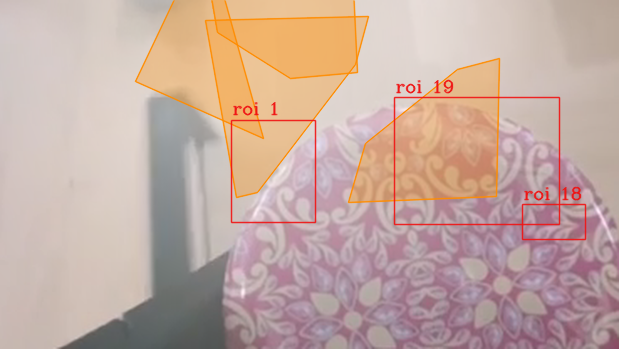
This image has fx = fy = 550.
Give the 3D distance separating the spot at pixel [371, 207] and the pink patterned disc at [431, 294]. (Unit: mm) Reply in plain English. They're about 16 millimetres apart.
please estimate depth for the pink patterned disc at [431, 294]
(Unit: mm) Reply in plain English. Depth: 78 millimetres.
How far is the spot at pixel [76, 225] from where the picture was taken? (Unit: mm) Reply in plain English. Somewhere near 353 millimetres.
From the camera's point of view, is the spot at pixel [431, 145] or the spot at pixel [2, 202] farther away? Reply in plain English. the spot at pixel [2, 202]
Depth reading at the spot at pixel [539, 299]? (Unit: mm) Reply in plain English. I'd estimate 76 millimetres.
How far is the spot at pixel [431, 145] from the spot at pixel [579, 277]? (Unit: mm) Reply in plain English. Roughly 29 millimetres.
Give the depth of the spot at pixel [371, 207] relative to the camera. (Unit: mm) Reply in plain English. Around 80 millimetres.
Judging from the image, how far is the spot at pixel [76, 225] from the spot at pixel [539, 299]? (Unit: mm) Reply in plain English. About 329 millimetres apart.
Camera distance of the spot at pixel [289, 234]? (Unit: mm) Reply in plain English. That's 81 millimetres.
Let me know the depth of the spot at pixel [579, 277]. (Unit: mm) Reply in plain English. Approximately 75 millimetres.
